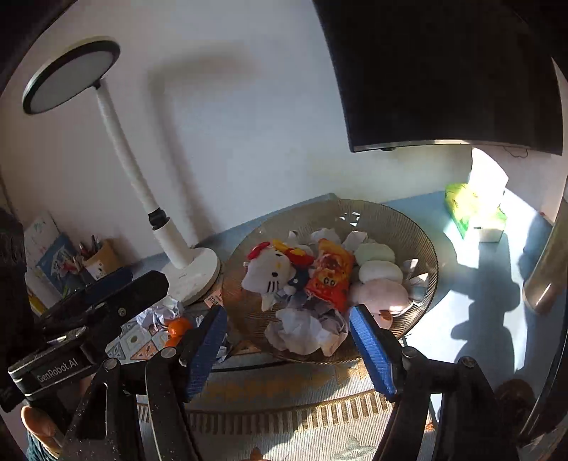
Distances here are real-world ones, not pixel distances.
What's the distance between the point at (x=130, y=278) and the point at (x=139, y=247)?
Roughly 371 millimetres.

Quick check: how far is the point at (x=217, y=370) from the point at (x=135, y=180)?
Roughly 332 millimetres.

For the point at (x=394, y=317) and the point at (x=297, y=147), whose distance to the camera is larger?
The point at (x=297, y=147).

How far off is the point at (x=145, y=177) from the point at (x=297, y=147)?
Roughly 315 millimetres.

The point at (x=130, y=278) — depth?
Roughly 175 millimetres.

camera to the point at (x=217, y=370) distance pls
Roughly 248 millimetres.

